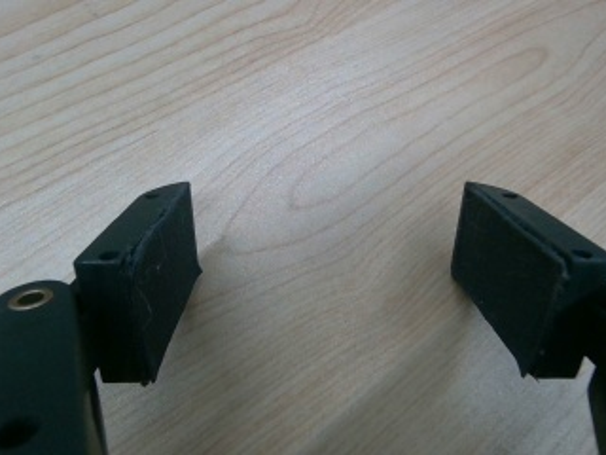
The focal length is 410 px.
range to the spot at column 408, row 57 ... 14 centimetres
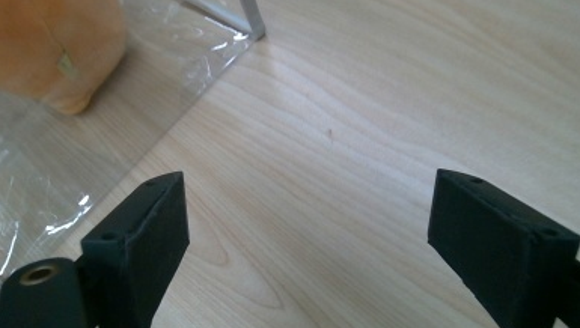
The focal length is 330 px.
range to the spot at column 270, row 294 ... 18 centimetres
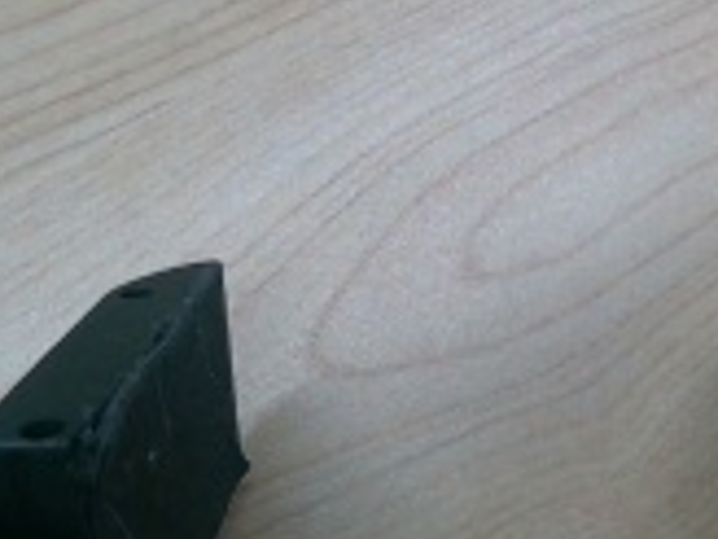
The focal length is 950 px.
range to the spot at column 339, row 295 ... 12 centimetres
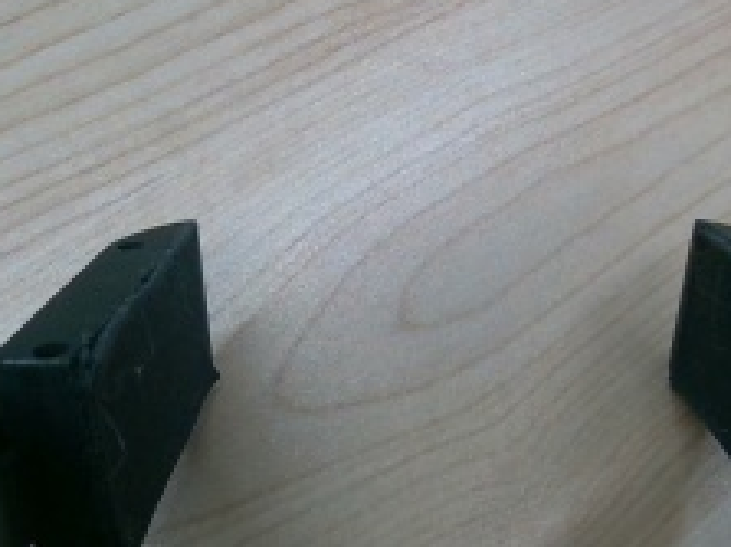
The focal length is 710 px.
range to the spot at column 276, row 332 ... 11 centimetres
